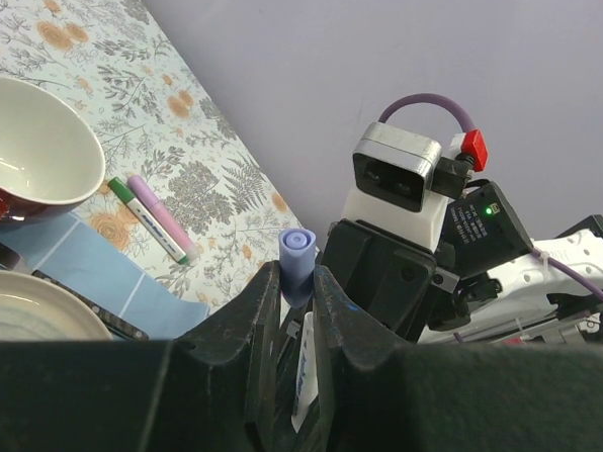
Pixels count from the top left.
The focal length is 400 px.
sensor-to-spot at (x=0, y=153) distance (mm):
329
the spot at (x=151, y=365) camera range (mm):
33
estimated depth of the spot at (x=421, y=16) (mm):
616
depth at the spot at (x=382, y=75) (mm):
663
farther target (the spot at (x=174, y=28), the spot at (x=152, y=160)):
spot at (x=174, y=28)
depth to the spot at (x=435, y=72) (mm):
639
